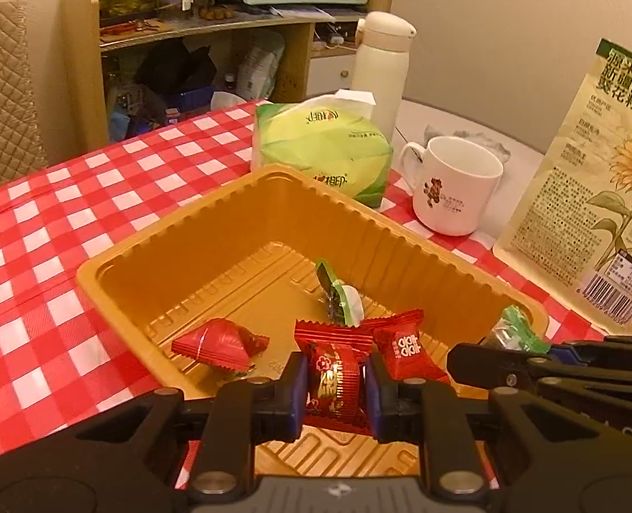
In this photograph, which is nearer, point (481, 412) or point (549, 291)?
point (481, 412)

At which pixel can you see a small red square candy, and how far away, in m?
[402, 346], 0.290 m

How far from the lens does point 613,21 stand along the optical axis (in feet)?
2.287

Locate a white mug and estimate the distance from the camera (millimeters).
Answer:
(454, 184), 390 millimeters

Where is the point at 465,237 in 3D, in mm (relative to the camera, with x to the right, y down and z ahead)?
(164, -21, 444)

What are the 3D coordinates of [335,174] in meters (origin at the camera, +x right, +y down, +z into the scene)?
(0.018, -0.080, 0.408)

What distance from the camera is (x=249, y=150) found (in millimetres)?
530

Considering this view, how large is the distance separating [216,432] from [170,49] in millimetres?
1302

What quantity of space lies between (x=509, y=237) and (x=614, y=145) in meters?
0.152

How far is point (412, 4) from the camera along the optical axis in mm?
1105

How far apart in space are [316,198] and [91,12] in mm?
699

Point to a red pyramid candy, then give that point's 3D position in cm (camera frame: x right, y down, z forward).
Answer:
(219, 346), at (-6.1, 5.6, 25.7)

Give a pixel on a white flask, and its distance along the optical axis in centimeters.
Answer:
(381, 66), 46.5 centimeters

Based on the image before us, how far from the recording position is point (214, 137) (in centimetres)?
54.3

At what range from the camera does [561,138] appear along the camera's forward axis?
0.355m

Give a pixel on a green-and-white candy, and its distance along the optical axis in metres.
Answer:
(343, 297), 0.309 metres

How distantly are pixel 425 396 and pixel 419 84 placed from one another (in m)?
1.306

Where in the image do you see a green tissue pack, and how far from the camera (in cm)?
(322, 144), 40.0 cm

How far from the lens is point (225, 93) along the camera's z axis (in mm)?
1180

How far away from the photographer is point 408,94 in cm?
127.3

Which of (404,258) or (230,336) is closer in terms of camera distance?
(230,336)

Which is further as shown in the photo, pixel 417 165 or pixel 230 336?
pixel 417 165

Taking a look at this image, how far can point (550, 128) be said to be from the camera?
38.07 inches
